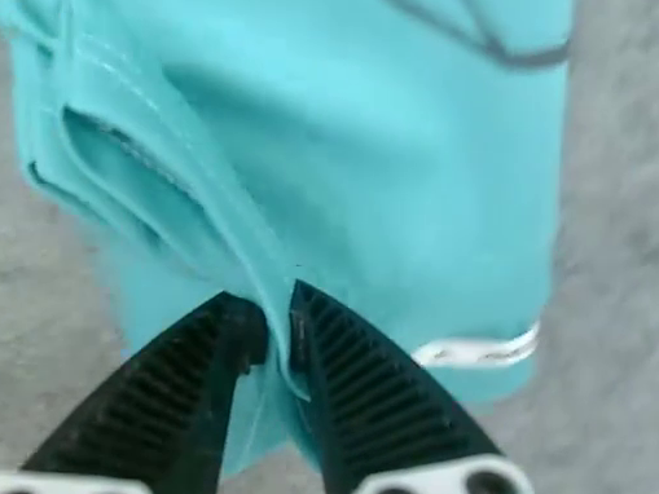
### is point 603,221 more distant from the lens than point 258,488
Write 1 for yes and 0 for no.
0

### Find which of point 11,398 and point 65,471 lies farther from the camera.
point 11,398

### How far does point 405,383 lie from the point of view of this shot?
around 9.9cm

